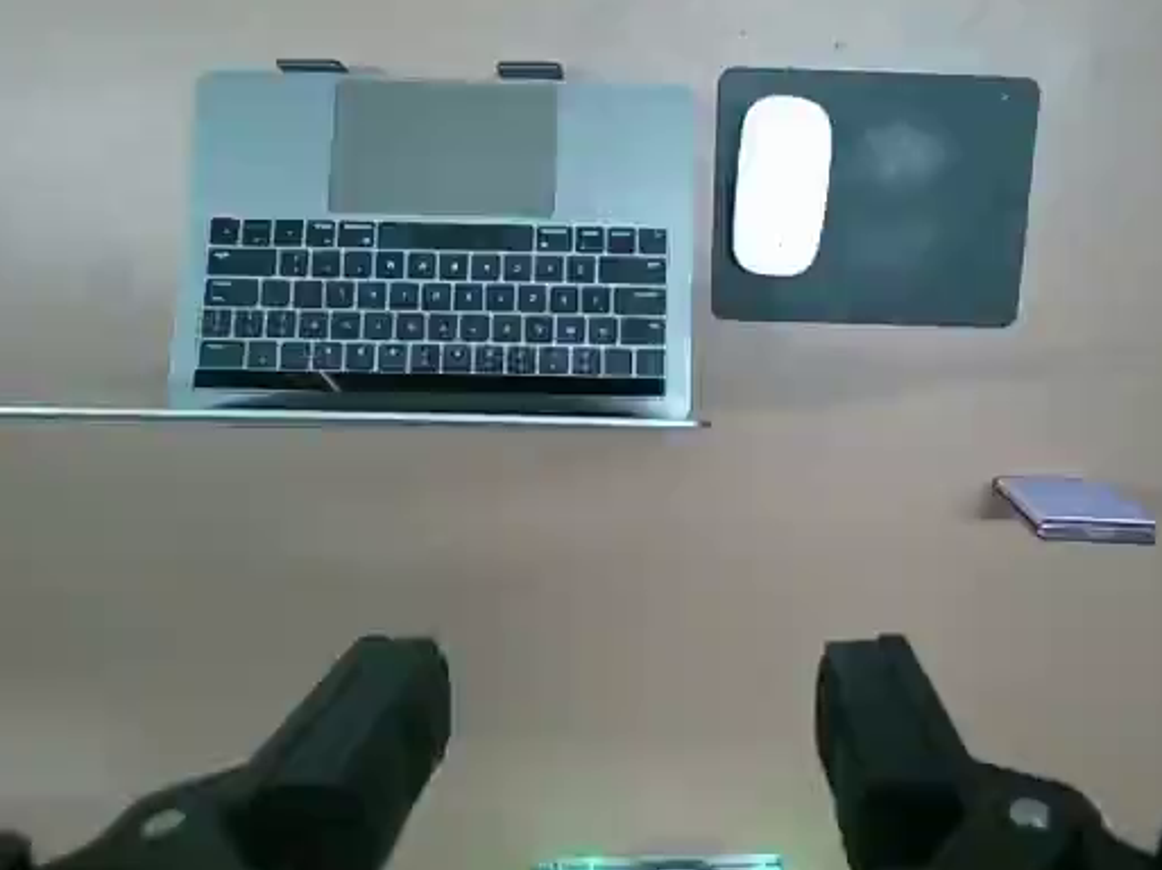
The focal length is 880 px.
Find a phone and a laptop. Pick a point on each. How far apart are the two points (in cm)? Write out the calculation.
Phone: pixel (1074, 506), depth ≈ 55.3 cm
Laptop: pixel (438, 239), depth ≈ 52.5 cm
Gap in the image plane ≈ 42.7 cm
Depth gap = 55.3 - 52.5 = 2.8 cm
Distance = √(gap in the image plane² + depth gap²) = √(42.7² + 2.8²) = 42.8 cm
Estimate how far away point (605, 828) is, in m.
0.68
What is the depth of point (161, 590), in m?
0.63
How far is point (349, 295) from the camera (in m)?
0.52
